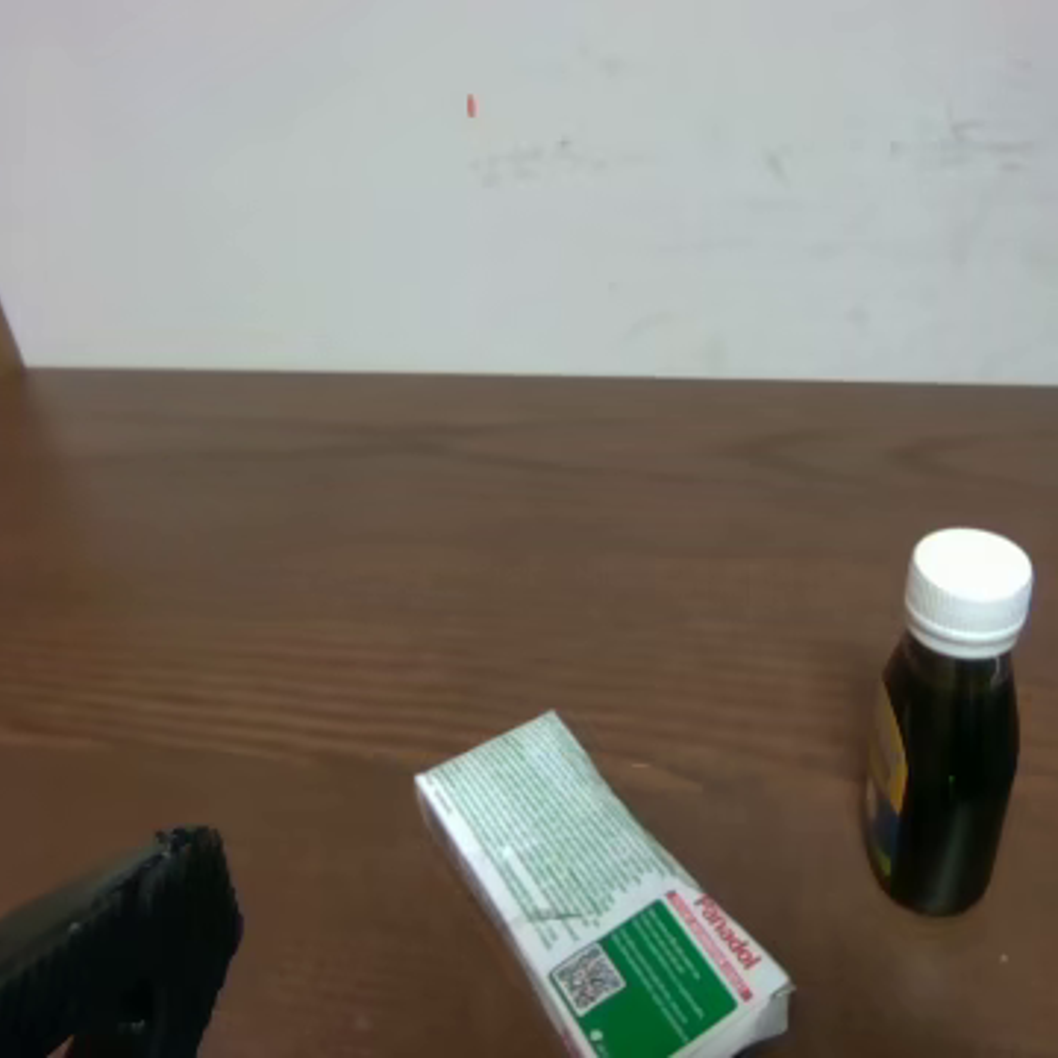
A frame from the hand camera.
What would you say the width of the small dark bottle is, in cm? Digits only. 3.7
